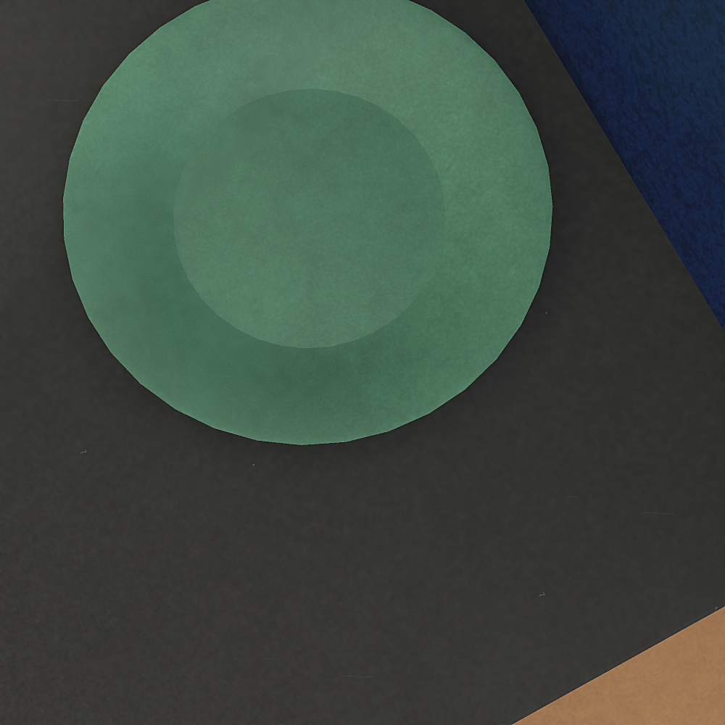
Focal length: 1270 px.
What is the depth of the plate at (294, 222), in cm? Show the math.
Real size ≈ 22.5 cm
Endpoints: (64, 222), (551, 222)
Size in pixels = 551 - 64 = 487 px
Distance = focal length × real size / size in pixels = 1270 × 22.5 / 487 = 58.7 cm
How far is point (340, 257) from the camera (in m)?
0.602
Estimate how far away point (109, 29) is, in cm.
63.2
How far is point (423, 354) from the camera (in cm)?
58.3
